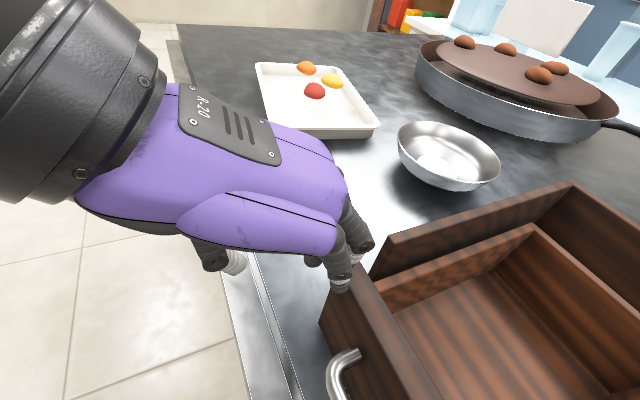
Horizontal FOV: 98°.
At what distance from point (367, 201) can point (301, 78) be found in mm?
436

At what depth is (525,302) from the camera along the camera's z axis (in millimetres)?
325

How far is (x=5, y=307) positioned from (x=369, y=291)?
1456 mm

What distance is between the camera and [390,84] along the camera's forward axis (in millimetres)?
789

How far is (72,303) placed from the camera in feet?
3.445

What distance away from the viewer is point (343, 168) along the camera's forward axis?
0.483m

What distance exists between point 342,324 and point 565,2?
1.166 metres

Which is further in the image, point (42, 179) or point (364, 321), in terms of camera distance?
point (364, 321)

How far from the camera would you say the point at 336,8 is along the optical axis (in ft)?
13.373

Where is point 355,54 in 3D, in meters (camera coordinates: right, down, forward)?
(0.118, -0.484, 0.931)

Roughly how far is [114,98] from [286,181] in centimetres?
6.0

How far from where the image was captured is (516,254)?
1.062 ft

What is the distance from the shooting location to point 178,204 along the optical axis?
0.089 meters

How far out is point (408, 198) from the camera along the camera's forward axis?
1.483 ft

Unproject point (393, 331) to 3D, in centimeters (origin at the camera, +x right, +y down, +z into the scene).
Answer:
(4.9, 8.7, 18.5)

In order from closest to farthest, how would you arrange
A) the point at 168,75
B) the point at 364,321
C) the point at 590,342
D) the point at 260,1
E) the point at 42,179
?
the point at 42,179 < the point at 364,321 < the point at 590,342 < the point at 168,75 < the point at 260,1

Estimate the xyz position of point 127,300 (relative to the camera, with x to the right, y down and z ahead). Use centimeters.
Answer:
(-74.8, 39.1, 108.7)

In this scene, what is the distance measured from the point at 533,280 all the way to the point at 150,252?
1.368 metres

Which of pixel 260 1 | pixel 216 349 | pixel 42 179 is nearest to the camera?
pixel 42 179

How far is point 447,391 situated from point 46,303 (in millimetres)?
1392

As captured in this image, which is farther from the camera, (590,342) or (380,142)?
(380,142)

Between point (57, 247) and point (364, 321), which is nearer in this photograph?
point (364, 321)

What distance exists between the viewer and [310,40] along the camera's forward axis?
0.966 metres
